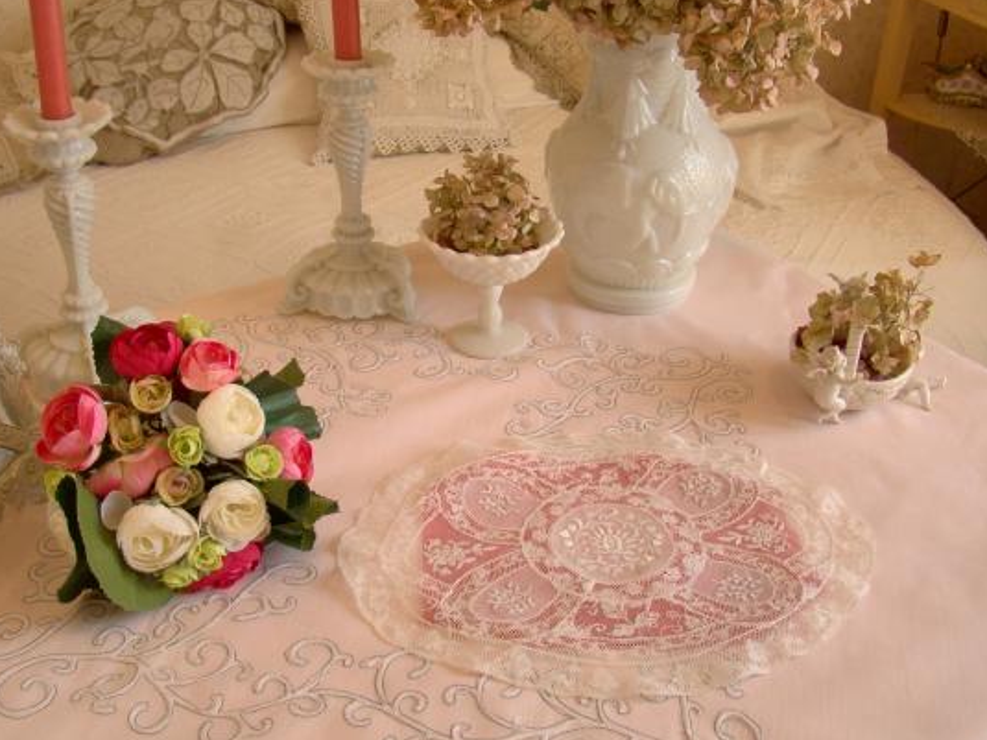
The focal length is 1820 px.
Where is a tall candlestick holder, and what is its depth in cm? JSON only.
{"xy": [72, 238], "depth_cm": 141.3}
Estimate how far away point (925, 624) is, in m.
1.25
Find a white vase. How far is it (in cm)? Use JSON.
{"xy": [639, 179], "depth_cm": 152.6}
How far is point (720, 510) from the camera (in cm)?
136.0
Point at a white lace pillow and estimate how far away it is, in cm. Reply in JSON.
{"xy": [176, 50], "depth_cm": 257.4}
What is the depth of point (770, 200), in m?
2.47
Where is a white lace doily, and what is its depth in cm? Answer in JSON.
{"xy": [606, 563], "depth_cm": 131.3}
